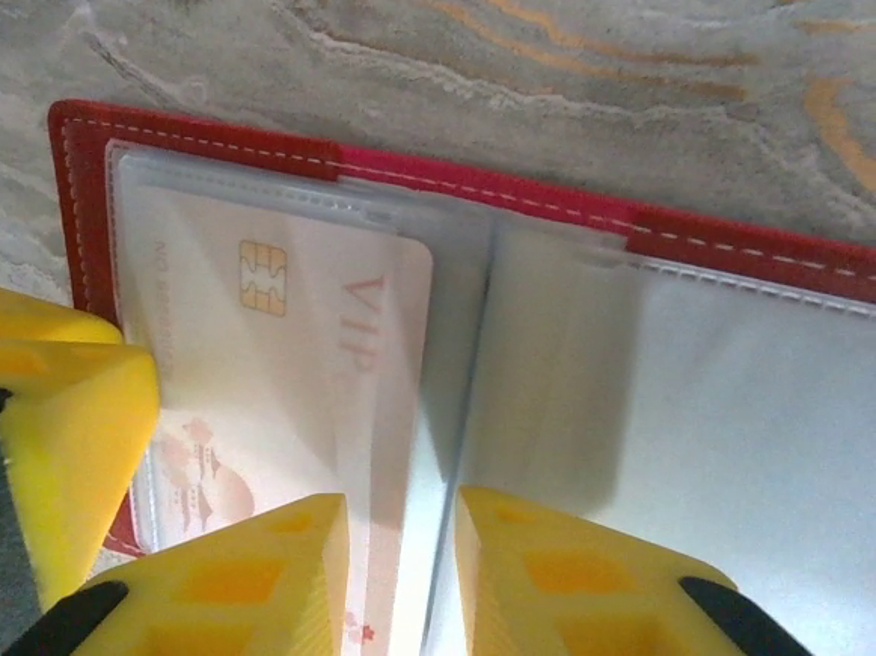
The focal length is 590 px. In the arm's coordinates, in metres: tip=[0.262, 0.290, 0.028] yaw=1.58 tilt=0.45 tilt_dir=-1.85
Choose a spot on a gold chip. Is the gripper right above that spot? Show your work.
Gold chip: at (261, 278)
Going straight down, the gripper lands at: (413, 500)
Offset right in the image ~ -0.026 m
Offset up in the image ~ 0.036 m
Image right, in the arm's axes = (cos(yaw), sin(yaw)) = (cos(1.58), sin(1.58)) = (-0.009, 1.000)
Image up, in the arm's axes = (-sin(yaw), cos(yaw)) = (-1.000, -0.009)
Move = offset right * image right + offset up * image up = -0.026 * (-0.009, 1.000) + 0.036 * (-1.000, -0.009) = (-0.036, -0.026) m
Target = tip + move = (0.262, 0.290) + (-0.036, -0.026) = (0.226, 0.264) m
Distance to move = sqrt((-0.036)**2 + (-0.026)**2) = 0.044 m
Lined up (within 0.02 m)? 0.044 >= 0.02, so no
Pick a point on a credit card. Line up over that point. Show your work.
Credit card: at (273, 340)
Going straight down, the gripper lands at: (413, 500)
Offset right in the image ~ -0.025 m
Offset up in the image ~ 0.025 m
Image right, in the arm's axes = (cos(yaw), sin(yaw)) = (cos(1.58), sin(1.58)) = (-0.009, 1.000)
Image up, in the arm's axes = (-sin(yaw), cos(yaw)) = (-1.000, -0.009)
Move = offset right * image right + offset up * image up = -0.025 * (-0.009, 1.000) + 0.025 * (-1.000, -0.009) = (-0.025, -0.025) m
Target = tip + move = (0.262, 0.290) + (-0.025, -0.025) = (0.237, 0.265) m
Distance to move = sqrt((-0.025)**2 + (-0.025)**2) = 0.035 m
Lined up before moving (within 0.02 m)? 0.035 >= 0.02, so no
